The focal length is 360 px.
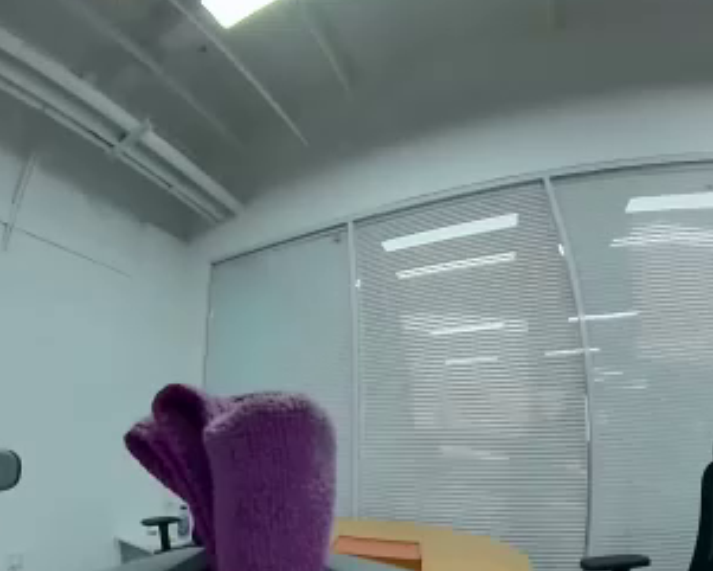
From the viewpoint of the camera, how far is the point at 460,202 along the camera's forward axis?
215.1 centimetres

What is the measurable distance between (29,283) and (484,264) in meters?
2.506

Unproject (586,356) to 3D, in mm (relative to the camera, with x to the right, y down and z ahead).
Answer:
(1088, 279, 1615)

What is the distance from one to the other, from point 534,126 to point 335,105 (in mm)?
1437

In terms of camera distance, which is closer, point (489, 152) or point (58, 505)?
point (58, 505)

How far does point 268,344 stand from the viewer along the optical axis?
88.23 inches

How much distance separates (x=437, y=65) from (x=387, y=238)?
145.2cm

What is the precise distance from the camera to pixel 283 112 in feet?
7.783

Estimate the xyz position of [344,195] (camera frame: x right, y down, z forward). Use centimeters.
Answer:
(-6.8, -59.9, 245.8)

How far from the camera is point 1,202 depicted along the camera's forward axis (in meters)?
1.455

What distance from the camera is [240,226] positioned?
8.899ft

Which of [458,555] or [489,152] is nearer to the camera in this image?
[458,555]

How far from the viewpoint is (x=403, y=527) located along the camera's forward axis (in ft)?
4.423

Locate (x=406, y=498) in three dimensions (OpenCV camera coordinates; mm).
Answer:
(295, 1036, 1612)

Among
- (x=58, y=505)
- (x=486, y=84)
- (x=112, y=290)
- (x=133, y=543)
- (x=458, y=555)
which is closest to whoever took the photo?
(x=458, y=555)

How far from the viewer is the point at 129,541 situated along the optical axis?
1480 millimetres

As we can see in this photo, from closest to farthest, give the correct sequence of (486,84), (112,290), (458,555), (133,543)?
(458,555) → (133,543) → (112,290) → (486,84)

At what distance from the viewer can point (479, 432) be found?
164.4cm

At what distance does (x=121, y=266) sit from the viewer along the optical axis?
214.5cm

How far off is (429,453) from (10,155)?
9.686 feet

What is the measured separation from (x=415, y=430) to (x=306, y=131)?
2314 mm

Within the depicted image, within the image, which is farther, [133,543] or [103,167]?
[103,167]

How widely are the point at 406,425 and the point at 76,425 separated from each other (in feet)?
6.151
